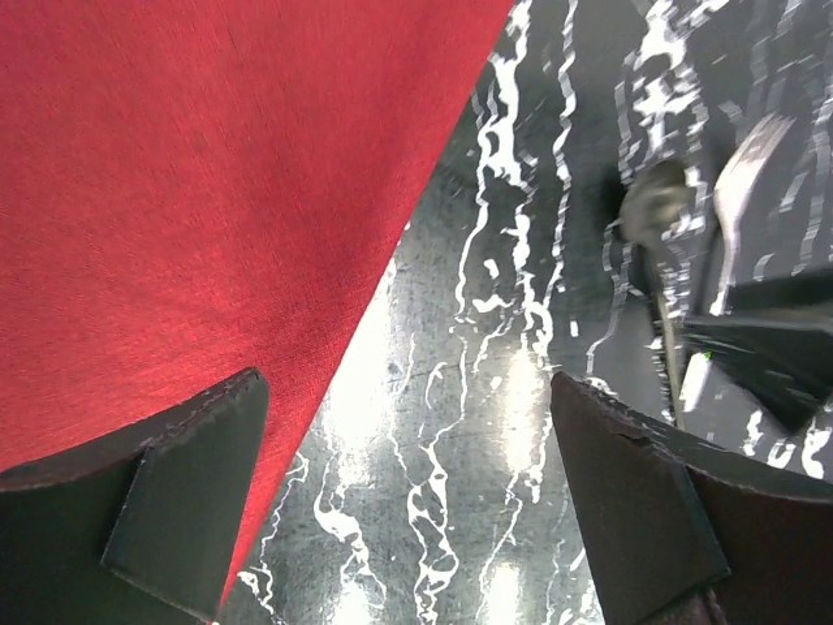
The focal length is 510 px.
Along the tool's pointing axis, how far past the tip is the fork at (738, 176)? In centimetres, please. 20.0 centimetres.
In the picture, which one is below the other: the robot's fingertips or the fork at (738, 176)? The robot's fingertips.
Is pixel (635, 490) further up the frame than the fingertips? No.
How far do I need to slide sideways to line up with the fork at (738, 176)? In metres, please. 0.209 metres to the right.
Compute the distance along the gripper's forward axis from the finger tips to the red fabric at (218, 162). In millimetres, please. 121 millimetres.
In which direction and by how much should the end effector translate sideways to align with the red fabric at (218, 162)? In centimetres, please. 9.0 centimetres to the left.
